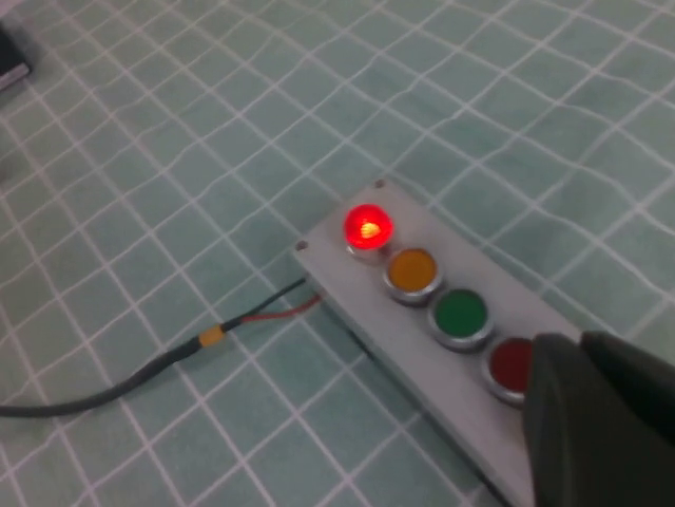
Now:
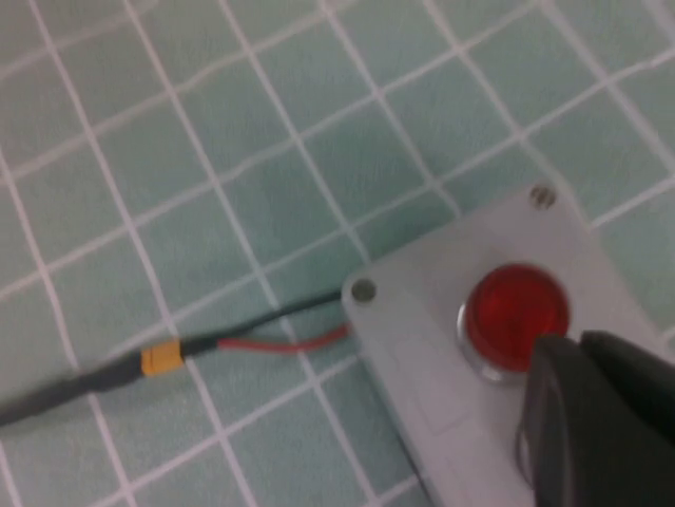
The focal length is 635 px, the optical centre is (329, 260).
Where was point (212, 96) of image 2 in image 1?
[215, 196]
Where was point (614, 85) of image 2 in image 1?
[431, 132]
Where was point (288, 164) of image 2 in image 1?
[264, 217]
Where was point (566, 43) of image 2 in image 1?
[403, 121]
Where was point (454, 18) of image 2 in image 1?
[341, 125]
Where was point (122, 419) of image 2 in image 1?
[195, 369]
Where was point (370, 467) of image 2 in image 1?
[339, 353]
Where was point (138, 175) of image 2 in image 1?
[181, 245]
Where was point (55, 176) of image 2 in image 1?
[133, 258]
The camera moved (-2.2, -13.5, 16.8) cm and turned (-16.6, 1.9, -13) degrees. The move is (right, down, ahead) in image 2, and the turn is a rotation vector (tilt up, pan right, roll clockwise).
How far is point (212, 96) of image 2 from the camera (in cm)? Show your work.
In image 1: (215, 196)
Lens distortion: small
Without the rotation = (215, 196) rotated by (16.6, -1.9, 13) degrees = (224, -30)
Disparity in y = -30 - 96 = -126 px
Pixels from centre = -30 - 260 = -290 px
Depth = (focal length * move down - pixels from centre * move ahead) / disparity = (635 * (-13.5) - (-290) * 16.8) / (-126) = (-8572.5 - (-4872)) / (-126) = -3700.5 / (-126) = 29.4 cm
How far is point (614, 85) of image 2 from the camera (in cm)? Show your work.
In image 1: (431, 132)
Lens distortion: small
Without the rotation = (431, 132) rotated by (16.6, -1.9, 13) degrees = (470, -46)
Disparity in x = 470 - 614 = -144 px
Pixels from centre = 470 - 329 = 141 px
Depth = (focal length * move right - pixels from centre * move ahead) / disparity = (635 * (-2.2) - 141 * 16.8) / (-144) = (-1397 - 2368.8) / (-144) = -3765.8 / (-144) = 26.2 cm
